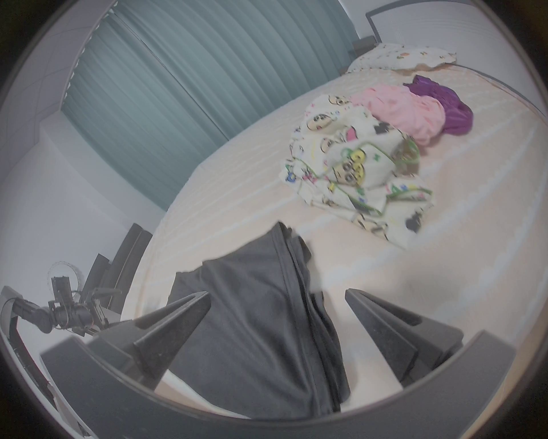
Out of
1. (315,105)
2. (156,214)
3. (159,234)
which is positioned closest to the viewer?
(315,105)

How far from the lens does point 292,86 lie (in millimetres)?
1080

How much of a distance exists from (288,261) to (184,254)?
333 mm

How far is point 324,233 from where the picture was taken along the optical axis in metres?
0.184

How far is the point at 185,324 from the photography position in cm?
6.0

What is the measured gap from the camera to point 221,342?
13.6cm

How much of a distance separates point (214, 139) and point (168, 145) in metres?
0.581

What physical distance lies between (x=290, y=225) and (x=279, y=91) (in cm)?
149.6

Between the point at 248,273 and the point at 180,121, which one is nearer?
the point at 248,273

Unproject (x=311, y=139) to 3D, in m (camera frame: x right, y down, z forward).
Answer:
(0.061, -0.131, 0.219)

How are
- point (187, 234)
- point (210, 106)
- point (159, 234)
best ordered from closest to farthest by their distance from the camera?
point (187, 234) → point (159, 234) → point (210, 106)

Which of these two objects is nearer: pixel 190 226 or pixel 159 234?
pixel 190 226

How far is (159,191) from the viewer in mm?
1825

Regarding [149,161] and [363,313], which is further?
[149,161]

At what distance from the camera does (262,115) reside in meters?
1.276

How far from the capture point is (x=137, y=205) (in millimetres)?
1674

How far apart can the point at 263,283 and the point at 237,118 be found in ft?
5.247

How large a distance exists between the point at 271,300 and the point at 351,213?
0.444 ft

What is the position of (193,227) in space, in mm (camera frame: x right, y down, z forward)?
(-252, 25, 429)

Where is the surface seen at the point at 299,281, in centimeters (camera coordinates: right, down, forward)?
(2.8, 6.5, 14.9)

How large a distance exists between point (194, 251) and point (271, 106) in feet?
4.837

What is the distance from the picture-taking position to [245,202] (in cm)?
34.0

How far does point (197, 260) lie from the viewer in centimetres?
30.9
